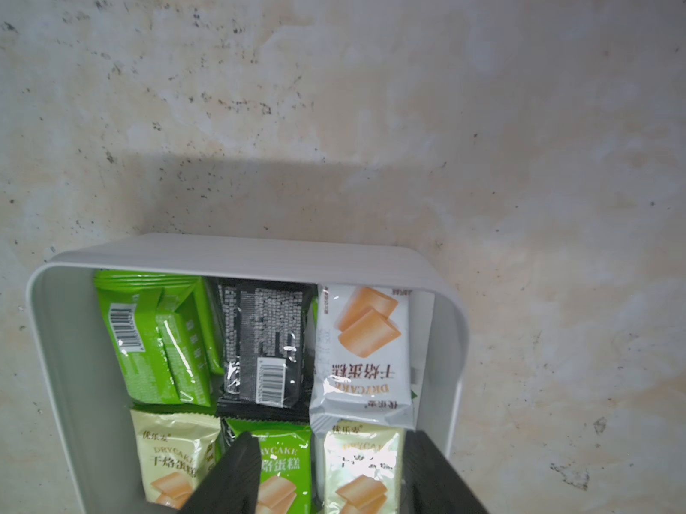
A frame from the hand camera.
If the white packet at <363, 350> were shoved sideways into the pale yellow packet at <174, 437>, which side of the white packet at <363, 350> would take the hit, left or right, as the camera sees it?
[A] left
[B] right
[A] left
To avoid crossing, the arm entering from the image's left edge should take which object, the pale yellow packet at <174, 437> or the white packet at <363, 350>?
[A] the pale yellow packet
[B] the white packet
[A] the pale yellow packet
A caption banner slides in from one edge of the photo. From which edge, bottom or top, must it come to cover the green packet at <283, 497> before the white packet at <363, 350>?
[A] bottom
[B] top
[A] bottom
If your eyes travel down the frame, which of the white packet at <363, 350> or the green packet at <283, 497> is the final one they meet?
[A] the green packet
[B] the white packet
[A] the green packet
